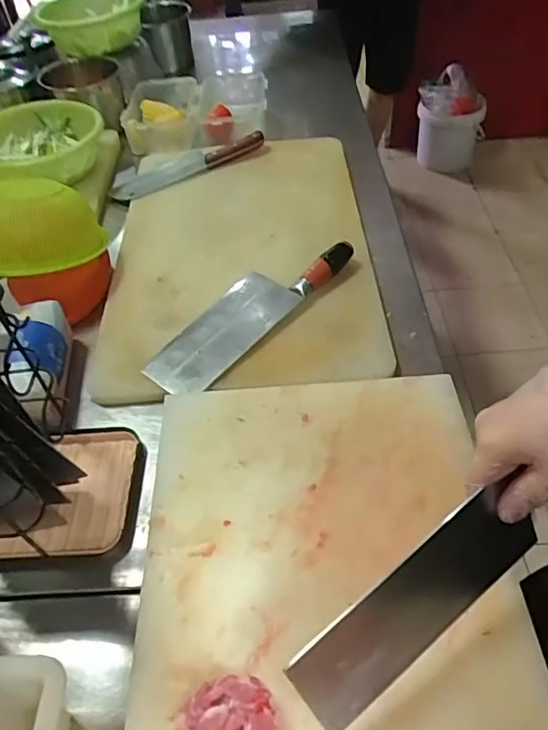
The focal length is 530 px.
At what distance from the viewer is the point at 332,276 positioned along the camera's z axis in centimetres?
65.5

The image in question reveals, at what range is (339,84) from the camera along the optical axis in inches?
39.75

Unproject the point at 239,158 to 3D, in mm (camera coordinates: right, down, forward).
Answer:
(-55, -330, 845)

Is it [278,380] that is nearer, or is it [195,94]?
[278,380]

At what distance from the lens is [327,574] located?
42.6cm

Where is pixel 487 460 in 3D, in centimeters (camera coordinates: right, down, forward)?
(14.0, 6.2, 34.6)

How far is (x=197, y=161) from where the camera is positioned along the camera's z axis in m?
0.835

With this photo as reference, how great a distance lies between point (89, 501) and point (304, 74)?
889mm

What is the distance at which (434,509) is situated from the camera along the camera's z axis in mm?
456

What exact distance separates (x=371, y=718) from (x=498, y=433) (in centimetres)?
21.4

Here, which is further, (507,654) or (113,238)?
(113,238)

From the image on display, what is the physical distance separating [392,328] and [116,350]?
0.332m

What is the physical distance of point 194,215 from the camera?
0.769 metres

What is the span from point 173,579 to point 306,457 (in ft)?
0.516

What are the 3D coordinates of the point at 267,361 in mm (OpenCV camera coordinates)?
(-7, -4, 588)

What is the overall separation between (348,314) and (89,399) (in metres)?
0.319

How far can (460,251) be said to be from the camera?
185.0 cm

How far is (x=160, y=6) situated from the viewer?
39.52 inches

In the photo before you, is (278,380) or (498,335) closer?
(278,380)

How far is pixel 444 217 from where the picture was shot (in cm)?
188.2

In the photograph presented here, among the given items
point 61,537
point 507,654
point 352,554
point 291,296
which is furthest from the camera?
point 291,296

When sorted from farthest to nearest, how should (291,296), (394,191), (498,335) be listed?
1. (394,191)
2. (498,335)
3. (291,296)

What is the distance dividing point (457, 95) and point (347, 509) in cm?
175.9
